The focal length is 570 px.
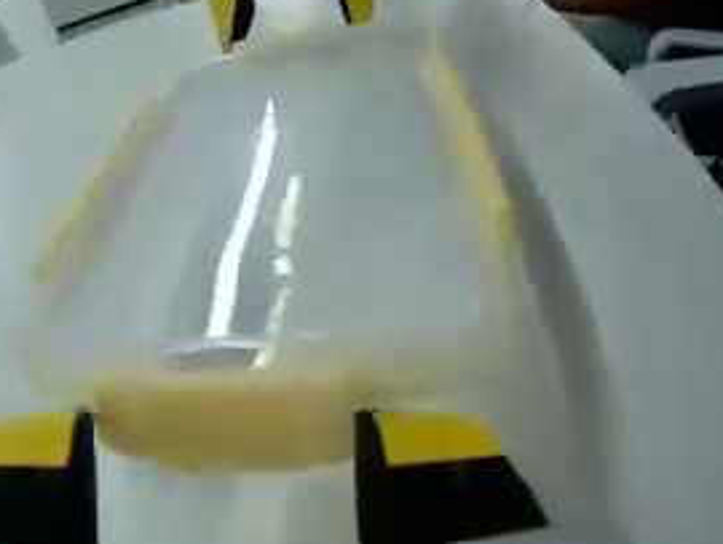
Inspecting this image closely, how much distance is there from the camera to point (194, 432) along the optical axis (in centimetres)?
12.3

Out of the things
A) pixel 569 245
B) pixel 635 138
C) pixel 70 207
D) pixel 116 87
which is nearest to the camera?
pixel 569 245

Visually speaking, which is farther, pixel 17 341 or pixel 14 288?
pixel 14 288

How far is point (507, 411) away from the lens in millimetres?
188

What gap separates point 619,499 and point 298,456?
104mm

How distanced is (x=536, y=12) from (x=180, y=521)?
0.440 m

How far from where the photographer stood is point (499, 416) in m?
0.188

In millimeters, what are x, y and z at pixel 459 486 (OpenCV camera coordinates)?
(18, 37, 92)

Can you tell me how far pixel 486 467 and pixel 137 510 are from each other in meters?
0.140

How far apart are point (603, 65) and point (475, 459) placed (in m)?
0.324

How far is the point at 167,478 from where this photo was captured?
191mm

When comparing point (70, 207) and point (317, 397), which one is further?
point (70, 207)

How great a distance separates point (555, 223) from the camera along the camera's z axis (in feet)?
0.814

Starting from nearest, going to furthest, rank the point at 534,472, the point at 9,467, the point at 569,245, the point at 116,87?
1. the point at 9,467
2. the point at 534,472
3. the point at 569,245
4. the point at 116,87

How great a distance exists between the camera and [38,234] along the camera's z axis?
33.5 cm

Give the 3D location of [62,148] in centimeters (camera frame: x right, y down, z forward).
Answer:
(-25.8, -10.3, 43.6)

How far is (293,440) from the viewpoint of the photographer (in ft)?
0.412

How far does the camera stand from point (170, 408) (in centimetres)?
12.1

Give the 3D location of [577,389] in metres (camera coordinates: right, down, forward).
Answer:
(0.077, 0.043, 0.187)

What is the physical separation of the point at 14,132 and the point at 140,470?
47.2 cm

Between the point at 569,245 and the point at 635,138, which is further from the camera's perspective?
the point at 635,138

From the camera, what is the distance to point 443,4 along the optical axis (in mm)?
484

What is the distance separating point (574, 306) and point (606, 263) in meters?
0.027
